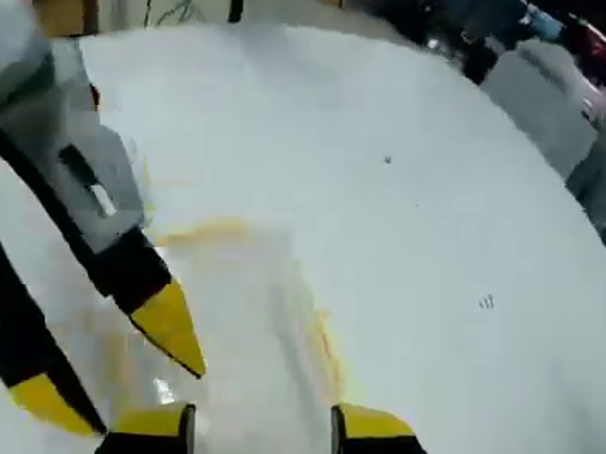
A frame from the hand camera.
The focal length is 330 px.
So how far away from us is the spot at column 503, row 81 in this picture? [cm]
About 99.9 cm.
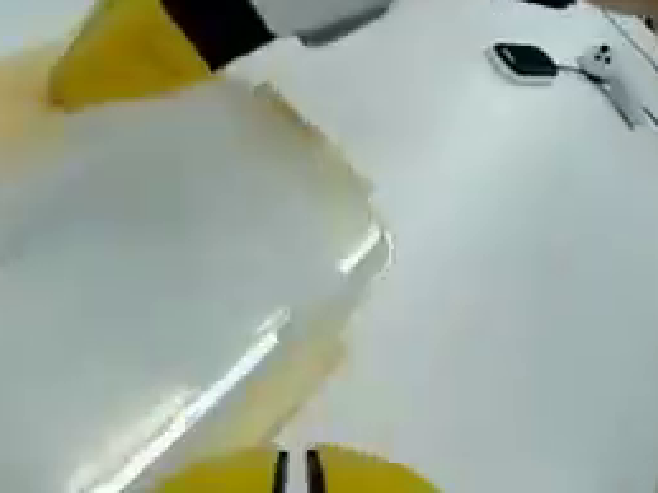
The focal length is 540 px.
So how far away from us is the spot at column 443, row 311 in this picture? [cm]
About 28.9 cm.
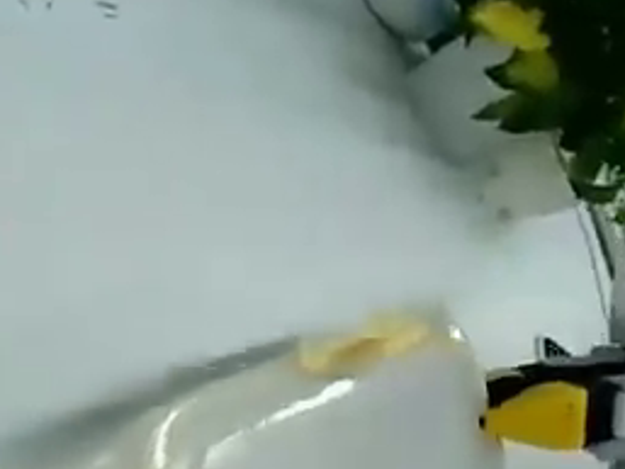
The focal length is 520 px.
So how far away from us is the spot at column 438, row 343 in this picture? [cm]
About 23.2 cm.
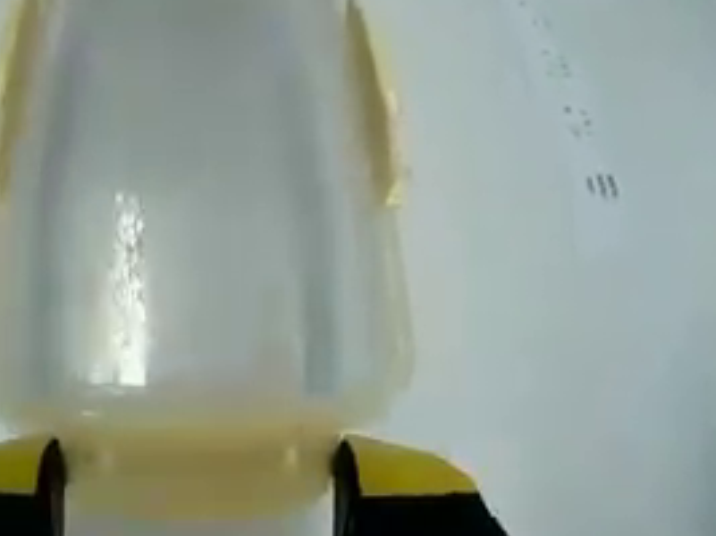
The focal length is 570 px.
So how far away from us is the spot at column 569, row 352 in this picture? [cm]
About 26.2 cm.
